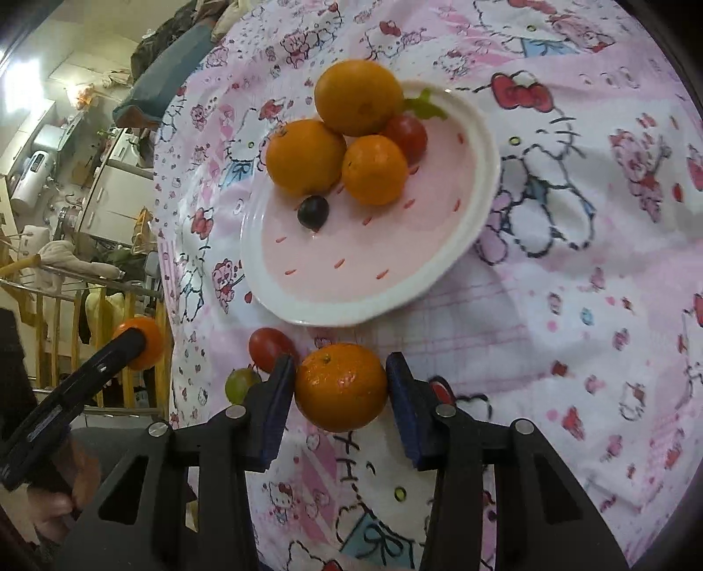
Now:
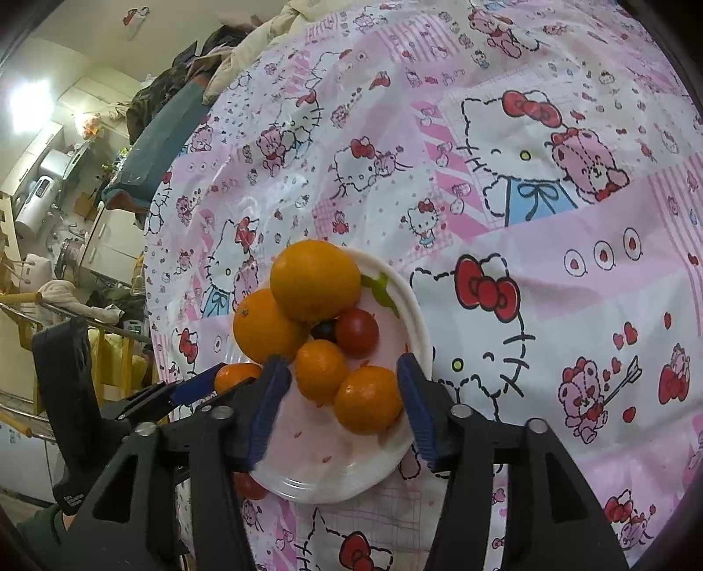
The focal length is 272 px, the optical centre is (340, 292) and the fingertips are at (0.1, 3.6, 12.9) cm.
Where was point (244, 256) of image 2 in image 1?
[270, 125]
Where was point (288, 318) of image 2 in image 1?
[332, 132]
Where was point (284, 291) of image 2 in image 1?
[330, 99]
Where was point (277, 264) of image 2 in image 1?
[321, 83]
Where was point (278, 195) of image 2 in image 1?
[305, 76]
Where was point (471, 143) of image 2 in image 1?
[485, 23]
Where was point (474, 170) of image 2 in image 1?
[491, 35]
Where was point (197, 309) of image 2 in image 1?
[214, 187]
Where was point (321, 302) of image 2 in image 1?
[372, 100]
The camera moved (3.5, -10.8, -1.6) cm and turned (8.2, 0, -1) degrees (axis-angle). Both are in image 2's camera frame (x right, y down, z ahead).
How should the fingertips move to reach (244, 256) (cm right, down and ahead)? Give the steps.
Match in image 1: (270, 125)
Lens distortion: too large to triangulate
Estimated depth ≈ 29.5 cm
Right of the camera ≈ -11.0 cm
Down from the camera ≈ -4.1 cm
From the fingertips = (right, down, depth) - fingertips = (-11.0, -4.1, 29.5) - (0.1, 3.6, 12.9) = (-11.1, -7.7, 16.6) cm
Would the fingertips close on that exact spot? no
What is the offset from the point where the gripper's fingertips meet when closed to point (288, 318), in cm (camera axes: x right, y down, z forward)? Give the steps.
Match in image 1: (332, 132)
Lens distortion: too large to triangulate
Estimated depth ≈ 20.3 cm
Right of the camera = (x - centre x) × depth / focal length = (288 - 340) × 20.3 / 272 = -3.9 cm
Down from the camera = (y - centre y) × depth / focal length = (318 - 292) × 20.3 / 272 = 1.9 cm
From the fingertips = (right, down, depth) - fingertips = (-3.9, 1.9, 20.3) - (0.1, 3.6, 12.9) = (-4.0, -1.7, 7.4) cm
Would the fingertips close on that exact spot? no
